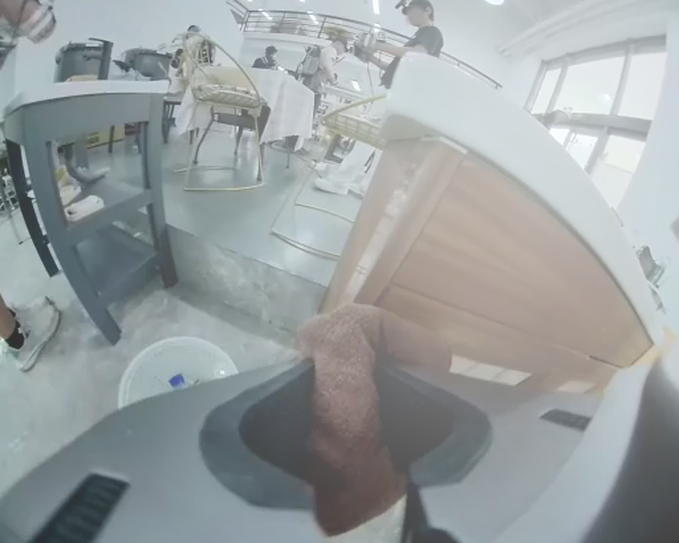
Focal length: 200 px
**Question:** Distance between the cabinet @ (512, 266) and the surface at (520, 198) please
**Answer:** 37 millimetres

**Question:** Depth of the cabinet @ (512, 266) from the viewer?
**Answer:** 86 millimetres

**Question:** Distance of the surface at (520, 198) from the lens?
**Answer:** 66 millimetres

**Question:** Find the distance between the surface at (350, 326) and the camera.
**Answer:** 95 millimetres

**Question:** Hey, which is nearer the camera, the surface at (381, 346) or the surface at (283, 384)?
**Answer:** The surface at (283, 384)

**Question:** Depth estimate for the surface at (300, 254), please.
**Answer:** 701 millimetres

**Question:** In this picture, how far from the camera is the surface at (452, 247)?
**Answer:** 86 millimetres

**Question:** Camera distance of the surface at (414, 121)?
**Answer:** 62 millimetres

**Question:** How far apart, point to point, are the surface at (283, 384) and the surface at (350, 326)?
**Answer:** 40 millimetres

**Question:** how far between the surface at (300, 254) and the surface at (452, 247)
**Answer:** 646 millimetres

